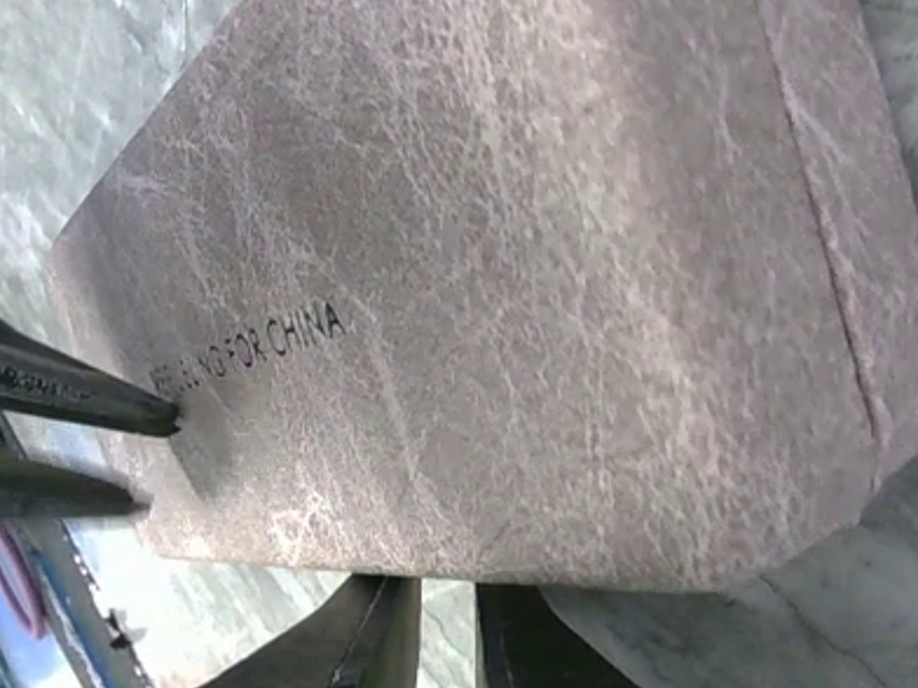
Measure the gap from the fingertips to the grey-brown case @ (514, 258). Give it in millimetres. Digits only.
84
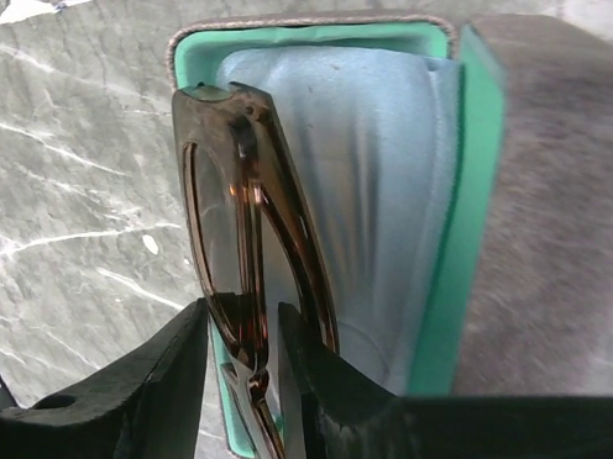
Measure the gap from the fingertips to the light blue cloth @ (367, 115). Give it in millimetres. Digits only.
68
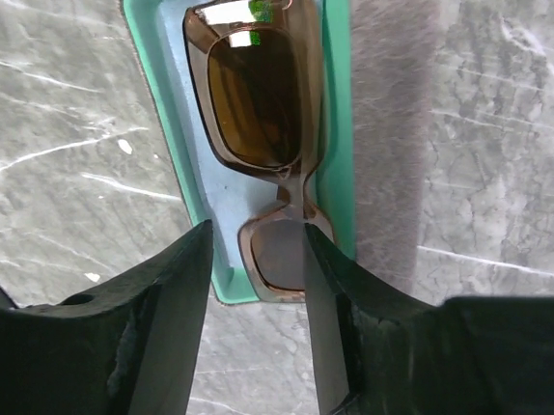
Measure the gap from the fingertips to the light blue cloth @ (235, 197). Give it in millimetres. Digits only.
32
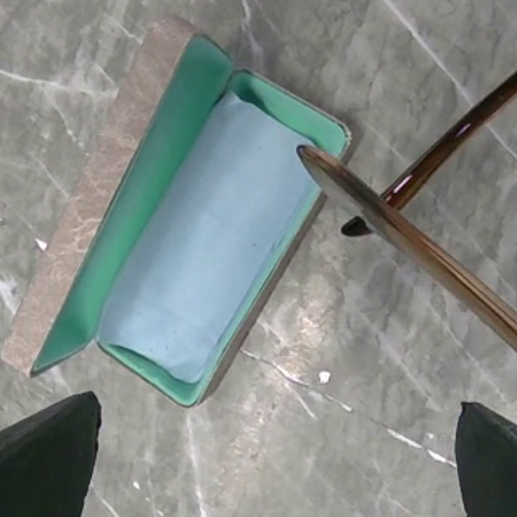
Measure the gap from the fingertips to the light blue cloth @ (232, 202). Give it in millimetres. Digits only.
184
